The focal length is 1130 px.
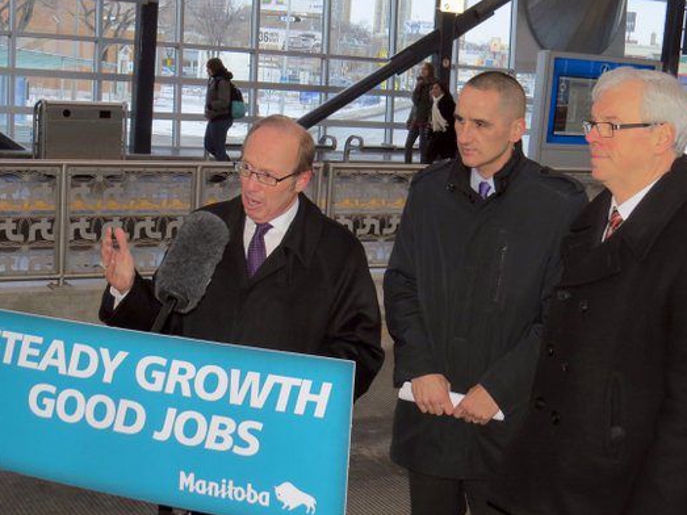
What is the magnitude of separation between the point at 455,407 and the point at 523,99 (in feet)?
3.29

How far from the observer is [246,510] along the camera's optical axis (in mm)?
2605

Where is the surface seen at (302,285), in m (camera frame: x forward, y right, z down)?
(3.21, -0.12, 0.08)

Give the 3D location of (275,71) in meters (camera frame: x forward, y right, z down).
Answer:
(23.69, -1.43, -3.89)

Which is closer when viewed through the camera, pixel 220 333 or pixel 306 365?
pixel 306 365

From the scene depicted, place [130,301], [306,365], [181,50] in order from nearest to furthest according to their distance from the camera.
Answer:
1. [306,365]
2. [130,301]
3. [181,50]

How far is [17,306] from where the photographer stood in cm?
841

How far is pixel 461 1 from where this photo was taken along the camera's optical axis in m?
18.2

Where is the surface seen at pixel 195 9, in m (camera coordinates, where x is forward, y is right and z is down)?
(22.35, -2.93, -4.89)

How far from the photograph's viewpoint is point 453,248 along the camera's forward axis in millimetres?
3627

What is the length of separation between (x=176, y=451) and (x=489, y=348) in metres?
1.26

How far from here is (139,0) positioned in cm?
1143

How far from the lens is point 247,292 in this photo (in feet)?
10.5

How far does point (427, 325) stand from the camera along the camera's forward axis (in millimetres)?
3678

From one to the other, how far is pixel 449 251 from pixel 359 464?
2953 millimetres

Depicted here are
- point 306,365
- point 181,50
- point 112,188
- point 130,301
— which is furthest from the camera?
point 181,50

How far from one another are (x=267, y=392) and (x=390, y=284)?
1.30 metres

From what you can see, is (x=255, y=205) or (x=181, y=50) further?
(x=181, y=50)

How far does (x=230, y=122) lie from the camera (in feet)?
60.6

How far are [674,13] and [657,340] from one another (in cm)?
2596

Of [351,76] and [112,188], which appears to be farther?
[351,76]

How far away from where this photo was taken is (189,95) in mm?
22748

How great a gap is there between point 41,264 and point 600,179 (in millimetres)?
6379
